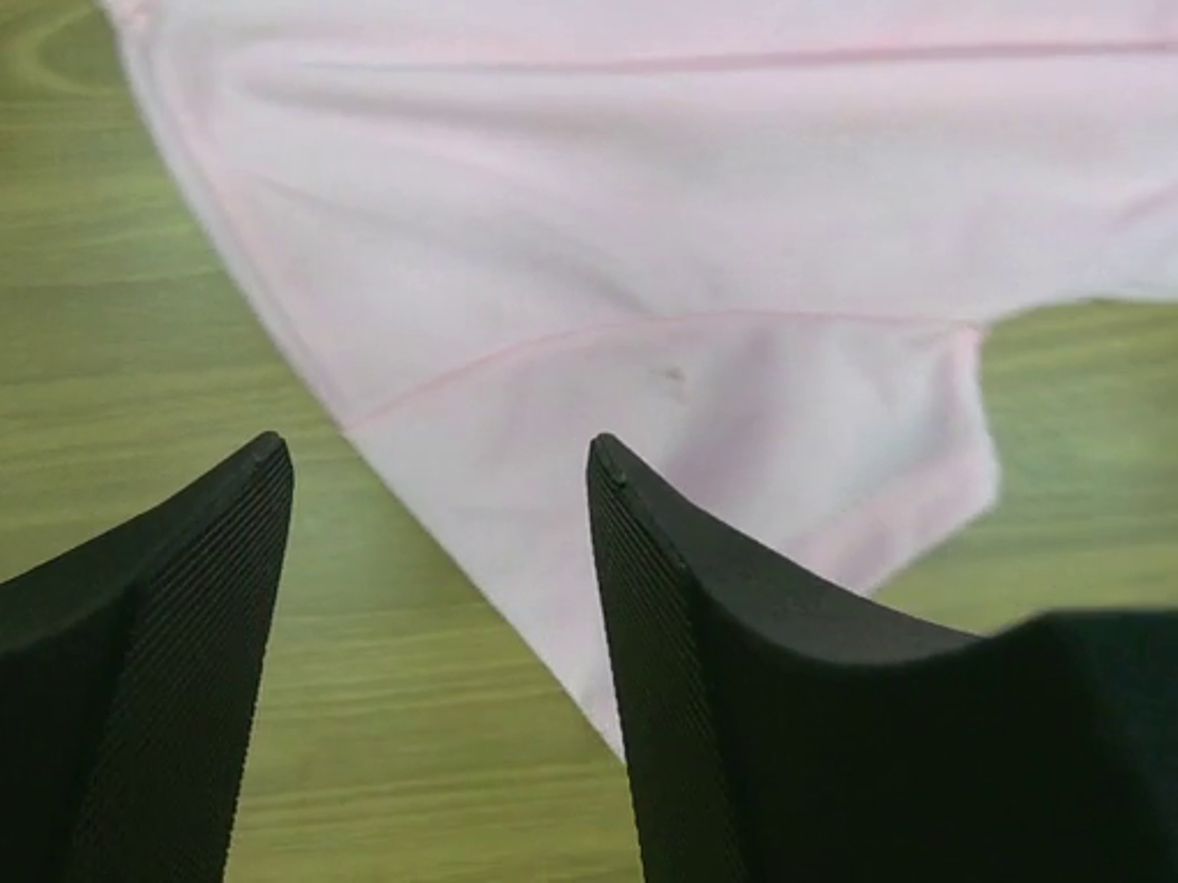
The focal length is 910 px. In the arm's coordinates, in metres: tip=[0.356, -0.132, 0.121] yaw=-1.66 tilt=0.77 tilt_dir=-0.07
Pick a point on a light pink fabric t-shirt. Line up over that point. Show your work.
Light pink fabric t-shirt: pixel (662, 111)
Going straight down, the gripper lands at: (458, 367)
Offset right in the picture ≈ 0.056 m
Offset up in the picture ≈ 0.070 m
Picture right, in the arm's axes = (cos(yaw), sin(yaw)) = (cos(-1.66), sin(-1.66)) = (-0.089, -0.996)
Picture up, in the arm's axes = (-sin(yaw), cos(yaw)) = (0.996, -0.089)
Move = offset right · picture right + offset up · picture up = 0.056 · (-0.089, -0.996) + 0.070 · (0.996, -0.089) = (0.065, -0.062) m
New position = tip + move = (0.356, -0.132) + (0.065, -0.062) = (0.421, -0.194) m
Length of the move = √(0.065² + (-0.062)²) = 0.090 m
Lined up to begin with (within 0.02 m)? 0.090 ≥ 0.02, so no
